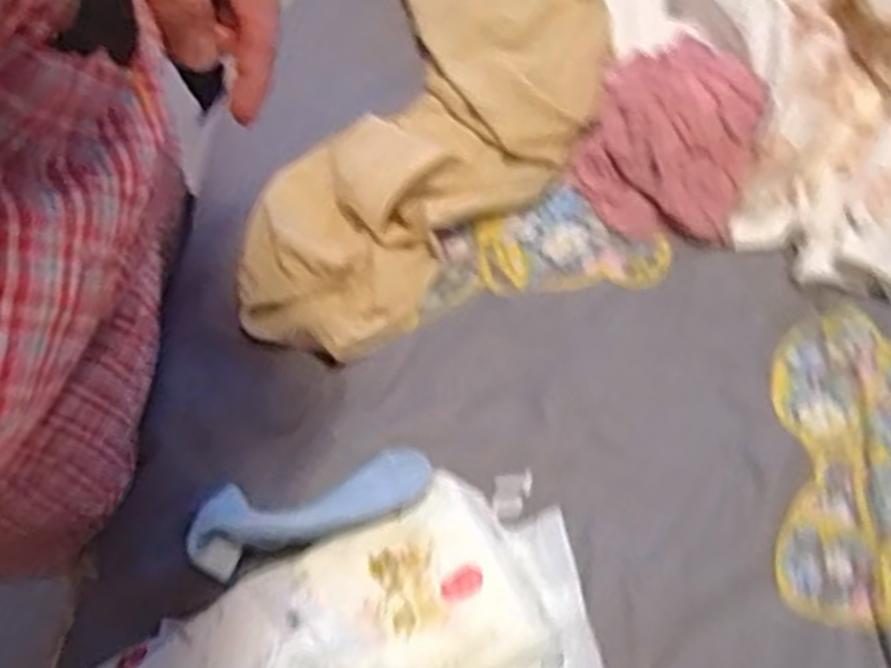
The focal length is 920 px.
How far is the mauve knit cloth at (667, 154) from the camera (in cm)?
72.5
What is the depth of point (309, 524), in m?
0.58
